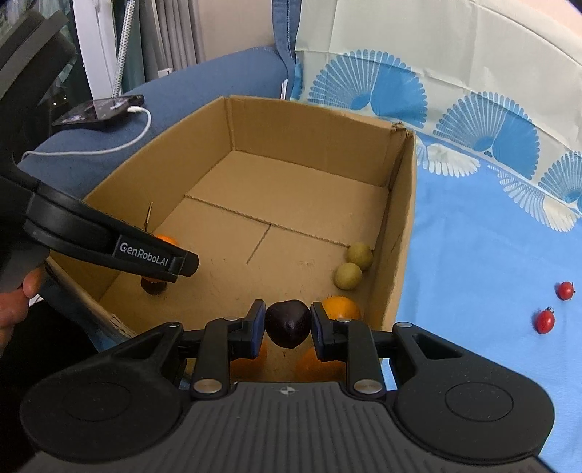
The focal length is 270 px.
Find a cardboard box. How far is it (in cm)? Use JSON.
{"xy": [267, 187], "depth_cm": 37.6}
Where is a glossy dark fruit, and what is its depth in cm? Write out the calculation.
Pixel: (287, 321)
Edges: (288, 300), (288, 348)
Span in the image = 348 - 300 = 48 px
Physical span ≈ 2.4 cm
Depth = focal length × physical span / span in the image = 270 × 2.4 / 48 = 13.5 cm
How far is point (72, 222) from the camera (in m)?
0.075
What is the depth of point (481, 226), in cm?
36.0
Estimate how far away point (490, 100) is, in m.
0.398
